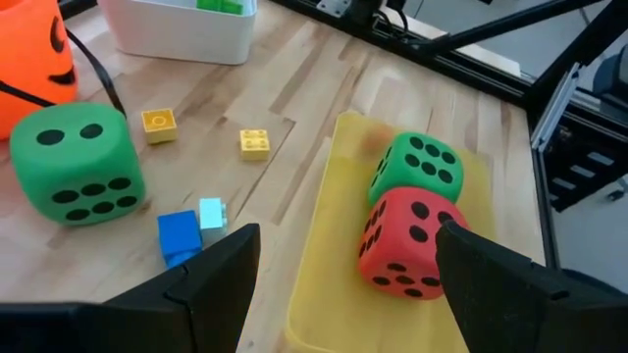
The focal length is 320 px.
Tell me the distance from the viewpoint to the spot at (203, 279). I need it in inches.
2.6 in
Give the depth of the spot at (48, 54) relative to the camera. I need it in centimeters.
28.8 cm
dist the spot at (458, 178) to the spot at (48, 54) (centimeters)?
41.0 cm
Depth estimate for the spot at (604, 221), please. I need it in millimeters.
1802 mm
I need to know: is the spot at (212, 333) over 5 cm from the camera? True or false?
true
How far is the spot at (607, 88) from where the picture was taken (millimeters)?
1574 mm
